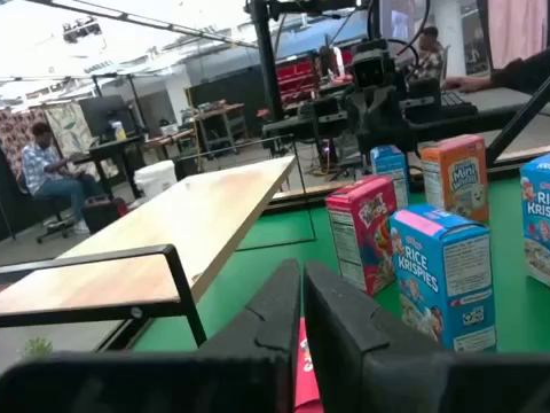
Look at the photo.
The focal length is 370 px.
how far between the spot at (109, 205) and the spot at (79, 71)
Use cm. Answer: 219.6
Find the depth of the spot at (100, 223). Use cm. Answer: 391.6
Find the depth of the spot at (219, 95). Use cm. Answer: 480.5
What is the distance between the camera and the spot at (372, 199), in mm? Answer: 416
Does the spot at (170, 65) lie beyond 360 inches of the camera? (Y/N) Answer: N
